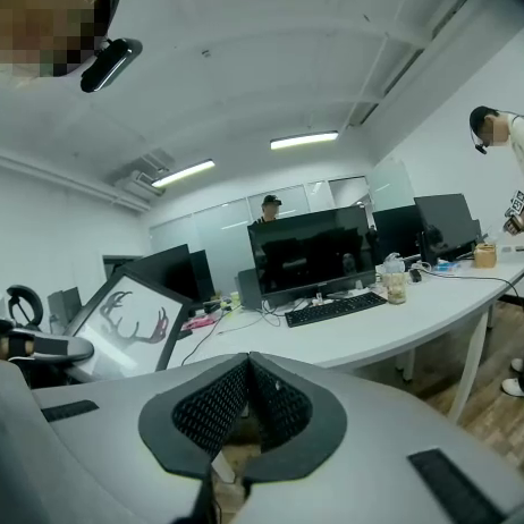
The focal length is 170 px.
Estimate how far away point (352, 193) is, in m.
2.952
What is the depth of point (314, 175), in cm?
296.1
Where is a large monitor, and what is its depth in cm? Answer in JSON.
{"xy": [310, 251], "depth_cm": 77.5}
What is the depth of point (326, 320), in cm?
61.4
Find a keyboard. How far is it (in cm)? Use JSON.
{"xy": [335, 309], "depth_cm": 65.1}
